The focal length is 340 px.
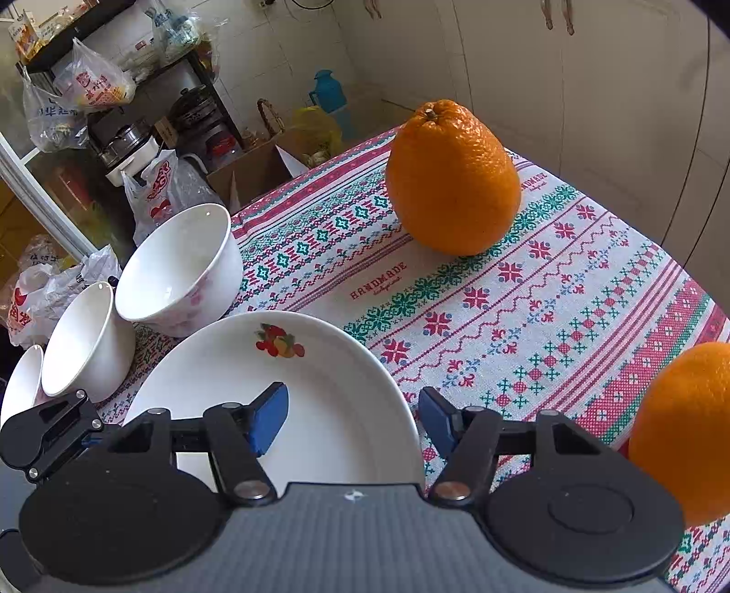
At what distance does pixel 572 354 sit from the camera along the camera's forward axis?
152 mm

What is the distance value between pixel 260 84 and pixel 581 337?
1.71 meters

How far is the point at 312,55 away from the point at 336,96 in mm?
293

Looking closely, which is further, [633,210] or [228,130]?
[228,130]

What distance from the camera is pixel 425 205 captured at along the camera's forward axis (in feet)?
0.58

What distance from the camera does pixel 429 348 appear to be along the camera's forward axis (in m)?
0.18

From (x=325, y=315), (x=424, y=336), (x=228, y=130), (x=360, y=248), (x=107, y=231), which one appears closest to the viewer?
(x=424, y=336)

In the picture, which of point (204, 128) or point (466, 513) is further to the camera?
point (204, 128)

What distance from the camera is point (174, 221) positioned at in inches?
9.87

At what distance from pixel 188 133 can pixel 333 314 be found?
4.602 feet

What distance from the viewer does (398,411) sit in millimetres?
128

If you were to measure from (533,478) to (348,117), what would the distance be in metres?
1.63

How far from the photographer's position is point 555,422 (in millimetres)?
79

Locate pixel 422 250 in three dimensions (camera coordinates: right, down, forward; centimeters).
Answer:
(4.7, -4.2, 22.3)

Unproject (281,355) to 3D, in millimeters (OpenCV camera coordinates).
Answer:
(-38, 23, 179)

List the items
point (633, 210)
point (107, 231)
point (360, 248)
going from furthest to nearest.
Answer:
point (107, 231), point (633, 210), point (360, 248)

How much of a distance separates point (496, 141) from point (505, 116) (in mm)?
953

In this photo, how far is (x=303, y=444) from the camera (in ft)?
0.53

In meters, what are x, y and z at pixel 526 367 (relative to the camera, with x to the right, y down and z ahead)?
(0.090, 0.029, 0.158)

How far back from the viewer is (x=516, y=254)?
19.7 cm

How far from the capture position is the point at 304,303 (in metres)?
0.23

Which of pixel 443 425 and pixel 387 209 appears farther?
pixel 387 209

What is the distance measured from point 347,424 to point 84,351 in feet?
0.91
